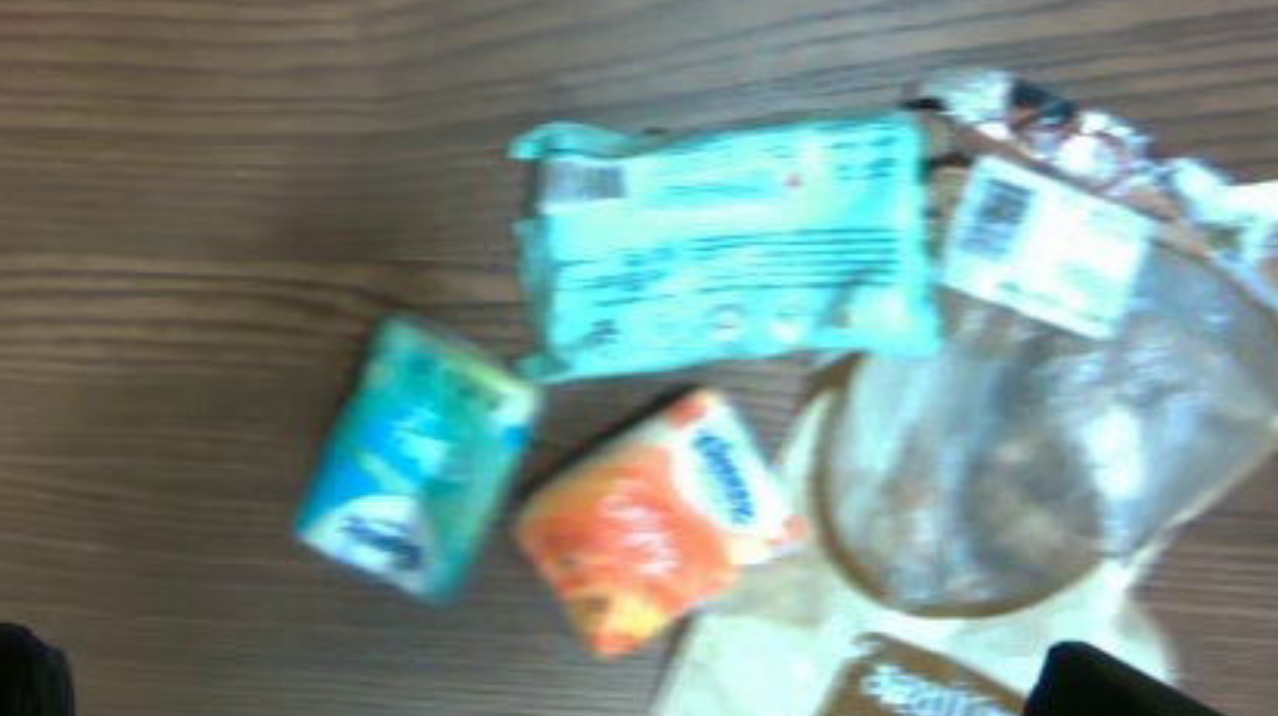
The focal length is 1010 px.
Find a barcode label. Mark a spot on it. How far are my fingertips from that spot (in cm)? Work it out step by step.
Where the fingertips would meet: at (526, 688), depth ≈ 9.5 cm
Barcode label: at (1046, 246), depth ≈ 28.0 cm
Forward = object depth - fingertip depth = 28.0 - 9.5 = 18.5 cm
Right of the fingertips ≈ 14.3 cm
Down from the fingertips ≈ -5.8 cm
Straight-line distance = sqrt(forward^2 + right^2 + down^2) = sqrt(18.5^2 + 14.3^2 + (-5.8)^2) = 24.1 cm
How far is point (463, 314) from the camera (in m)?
0.320
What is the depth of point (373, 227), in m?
0.318
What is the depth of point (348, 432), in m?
0.300
